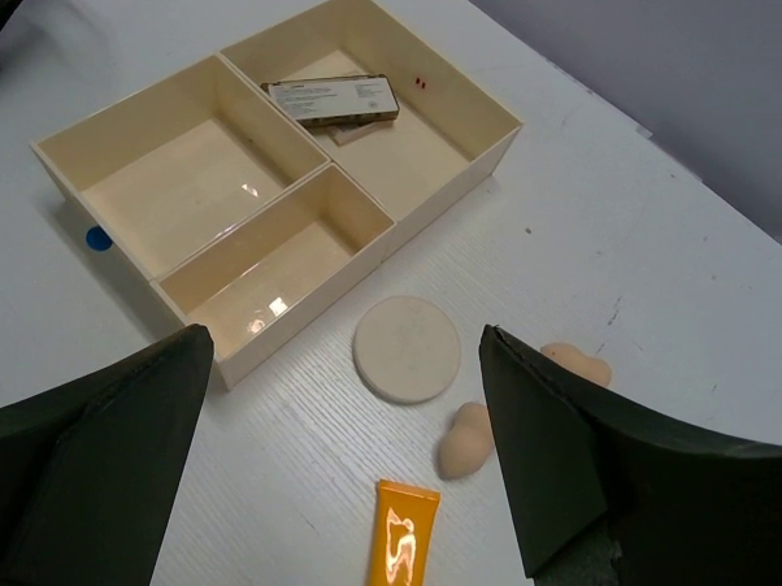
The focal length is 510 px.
<question>How far away along the pointing direction is the orange tube at (405, 517) from the gripper fingertips?</question>
<answer>1.5 centimeters</answer>
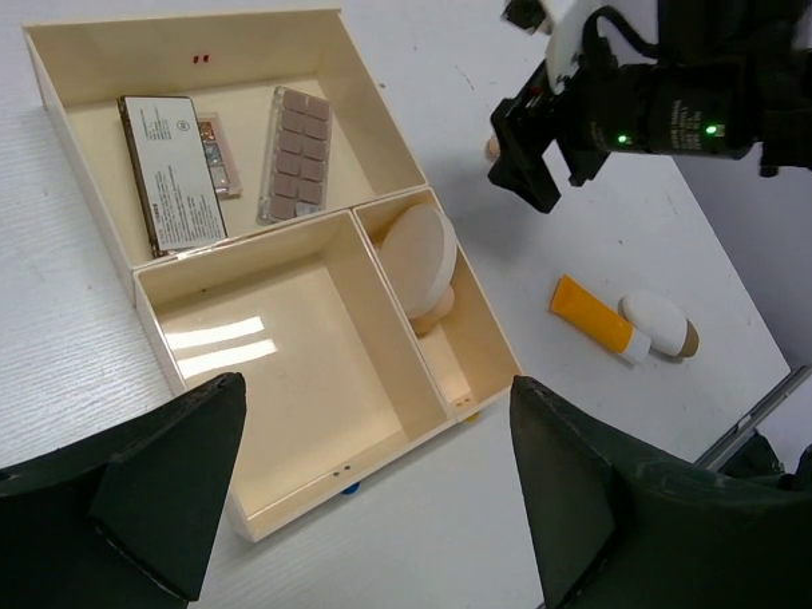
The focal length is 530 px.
<question>How far away along the pointing direction is the grey-brown palette at (301, 121) from the gripper fingertips?
A) 126.5 centimeters
B) 33.4 centimeters
C) 65.0 centimeters
D) 17.2 centimeters</question>
<answer>B)</answer>
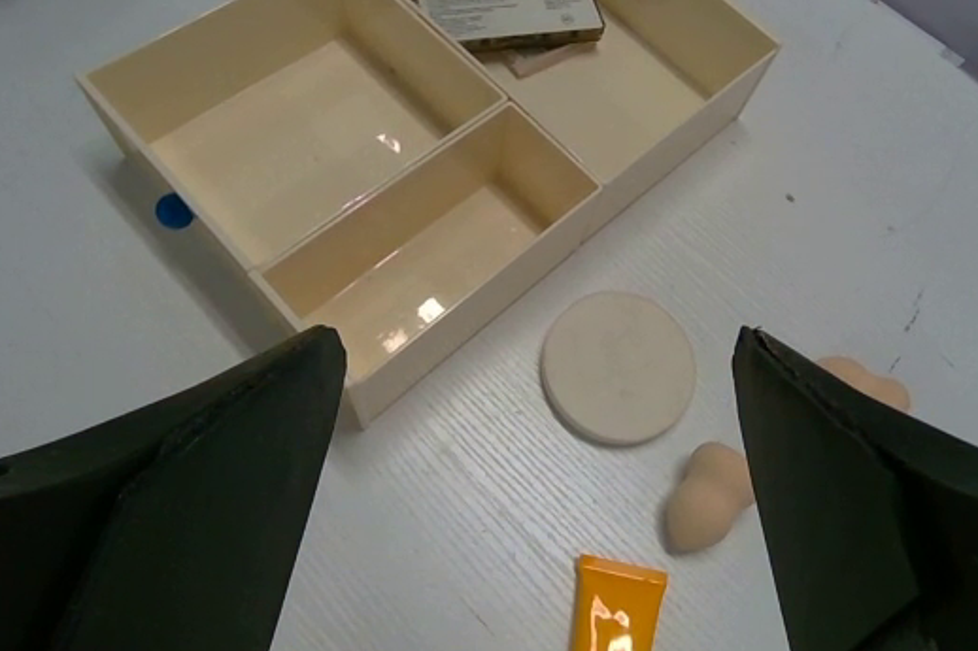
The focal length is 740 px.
<question>How far away along the pointing direction is the orange tube at (620, 597) from the gripper fingertips?
A) 3.7 centimeters
B) 2.0 centimeters</question>
<answer>B)</answer>
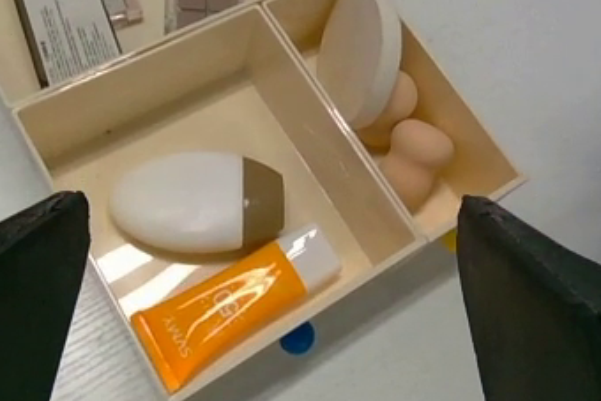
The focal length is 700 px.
<question>How far away along the pointing direction is the tube at (195, 325) from the gripper fingertips?
A) 15.5 centimeters
B) 7.2 centimeters</question>
<answer>B)</answer>
